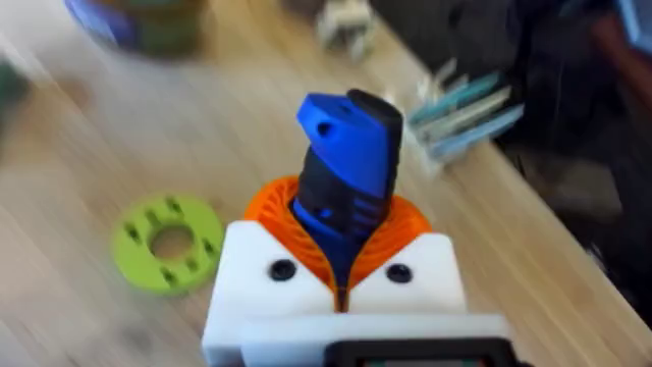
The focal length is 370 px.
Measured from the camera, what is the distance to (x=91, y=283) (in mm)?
307

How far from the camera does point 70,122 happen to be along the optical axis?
345mm

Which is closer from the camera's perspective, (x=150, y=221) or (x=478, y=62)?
(x=150, y=221)

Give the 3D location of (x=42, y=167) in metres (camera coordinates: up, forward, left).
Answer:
(0.009, 0.323, 0.249)

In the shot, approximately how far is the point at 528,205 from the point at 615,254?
1.824m

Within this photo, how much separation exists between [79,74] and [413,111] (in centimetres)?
36.9

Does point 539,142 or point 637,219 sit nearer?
point 539,142

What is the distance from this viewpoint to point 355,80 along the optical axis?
1.638 ft

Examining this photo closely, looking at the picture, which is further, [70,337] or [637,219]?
[637,219]

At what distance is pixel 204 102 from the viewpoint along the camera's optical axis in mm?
404

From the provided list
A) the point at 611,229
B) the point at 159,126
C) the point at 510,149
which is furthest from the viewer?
the point at 611,229

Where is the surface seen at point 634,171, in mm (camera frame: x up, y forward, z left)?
(35, 2210, -1802)

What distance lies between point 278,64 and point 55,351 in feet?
1.167

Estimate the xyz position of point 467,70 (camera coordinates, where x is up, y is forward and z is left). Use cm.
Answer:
(55.6, 194.3, -71.2)

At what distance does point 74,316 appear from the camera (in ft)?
0.969

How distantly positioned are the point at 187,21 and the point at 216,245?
22.4 cm

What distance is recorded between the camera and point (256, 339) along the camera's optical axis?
10.4cm

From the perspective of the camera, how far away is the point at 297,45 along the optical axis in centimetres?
48.4

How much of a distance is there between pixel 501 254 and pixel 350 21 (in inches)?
14.09

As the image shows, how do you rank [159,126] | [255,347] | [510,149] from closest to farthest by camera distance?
[255,347] < [159,126] < [510,149]

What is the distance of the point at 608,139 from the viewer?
2.227m

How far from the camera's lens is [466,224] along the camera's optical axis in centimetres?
48.2

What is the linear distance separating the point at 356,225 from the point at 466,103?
306 millimetres
